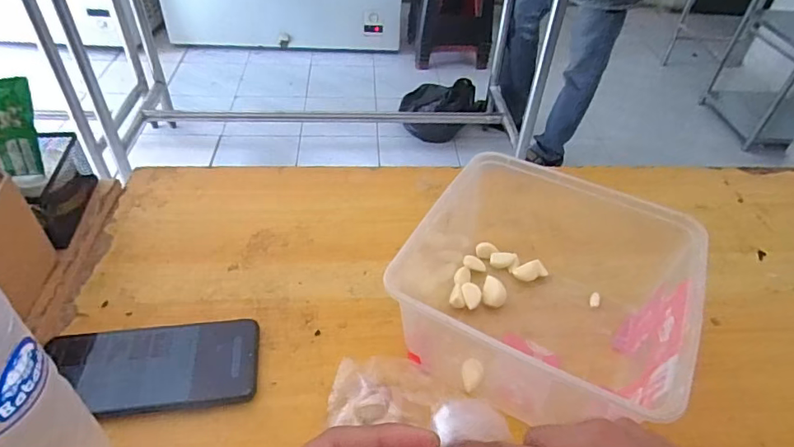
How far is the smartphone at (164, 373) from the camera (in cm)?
38.6
